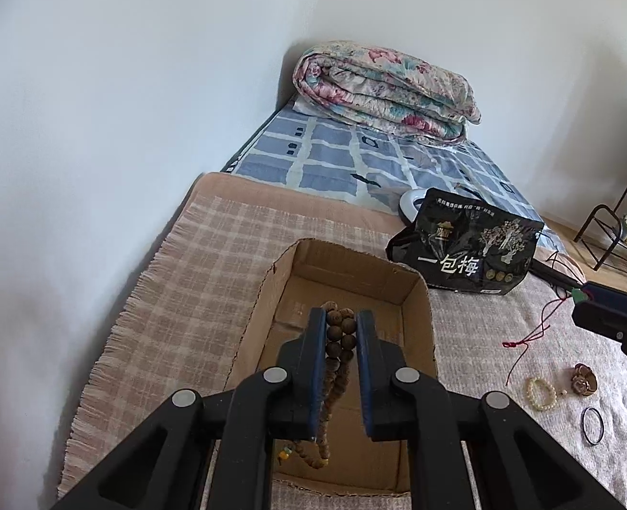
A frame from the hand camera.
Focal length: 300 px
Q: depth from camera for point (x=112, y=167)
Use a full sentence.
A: The z-distance from the camera to point (x=112, y=167) is 245 millimeters.
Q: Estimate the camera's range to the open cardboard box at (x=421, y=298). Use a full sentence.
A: The z-distance from the camera to the open cardboard box at (x=421, y=298) is 326 millimeters.
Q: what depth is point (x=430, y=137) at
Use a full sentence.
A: The picture puts point (x=430, y=137) at a depth of 1034 millimeters.
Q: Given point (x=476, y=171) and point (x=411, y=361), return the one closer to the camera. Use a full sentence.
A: Out of point (x=476, y=171) and point (x=411, y=361), closest to the camera is point (x=411, y=361).
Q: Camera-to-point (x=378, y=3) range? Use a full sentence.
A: Point (x=378, y=3) sits 1029 millimeters from the camera.
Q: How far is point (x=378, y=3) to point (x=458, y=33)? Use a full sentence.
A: As the crow flies, point (x=378, y=3) to point (x=458, y=33) is 443 millimeters.
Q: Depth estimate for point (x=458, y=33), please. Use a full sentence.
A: The depth at point (x=458, y=33) is 1061 millimeters.
